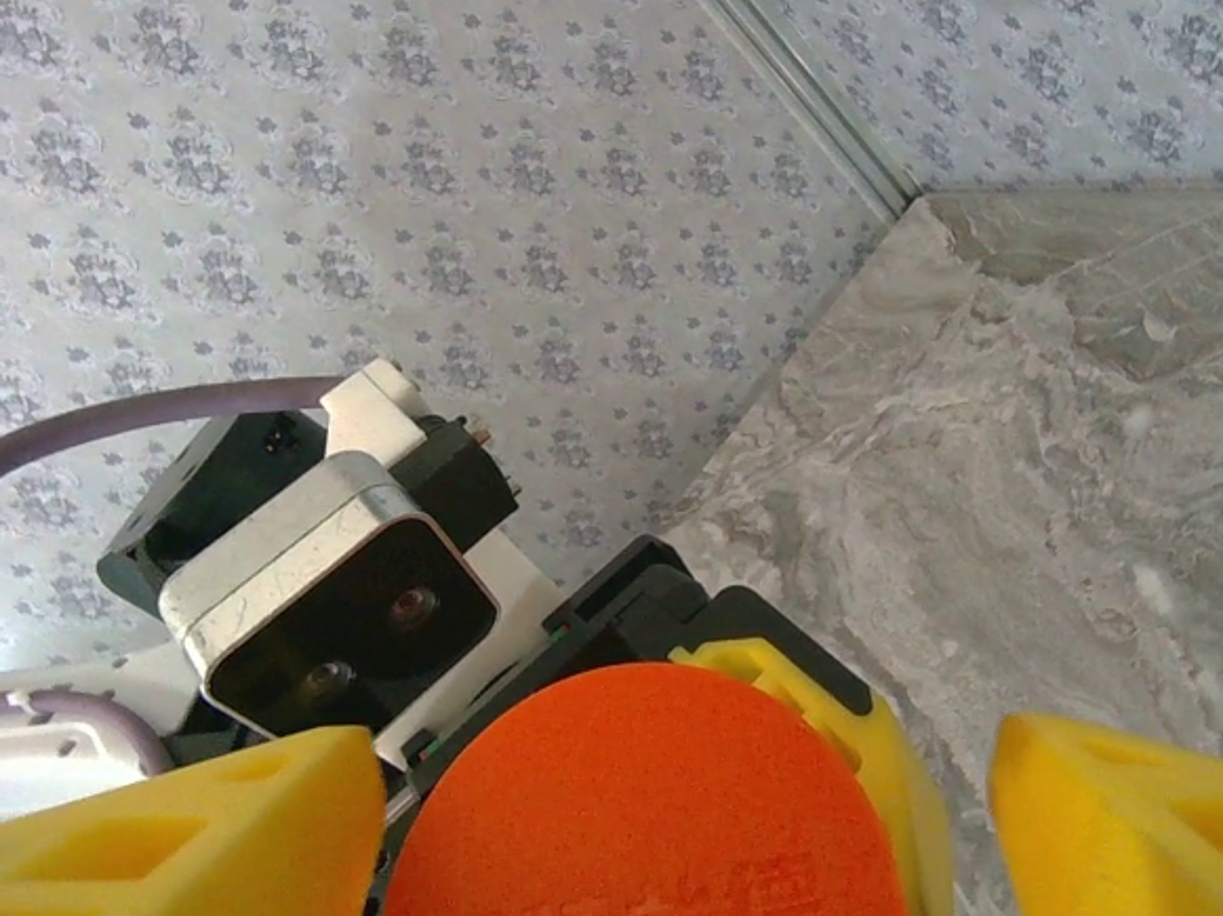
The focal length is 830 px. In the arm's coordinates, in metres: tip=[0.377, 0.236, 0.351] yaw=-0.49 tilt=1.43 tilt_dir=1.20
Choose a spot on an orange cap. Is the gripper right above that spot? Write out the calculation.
Orange cap: pixel (647, 805)
Going straight down, the gripper lands at: (685, 758)
Gap right in the image ≈ 0.005 m (measured parallel to the ground, though from here the point appears left of the landing spot)
Gap up in the image ≈ -0.012 m
Image right, in the arm's axes = (cos(yaw), sin(yaw)) = (cos(-0.49), sin(-0.49)) = (0.882, -0.471)
Image up, in the arm's axes = (-sin(yaw), cos(yaw)) = (0.471, 0.882)
Move = gap right · image right + gap up · image up = 0.005 · (0.882, -0.471) + (-0.012) · (0.471, 0.882) = (-0.001, -0.013) m
New position = tip + move = (0.377, 0.236) + (-0.001, -0.013) = (0.376, 0.223) m
Length of the move = √((-0.001)² + (-0.013)²) = 0.013 m
Lined up (within 0.02 m)? 0.013 < 0.02, so yes
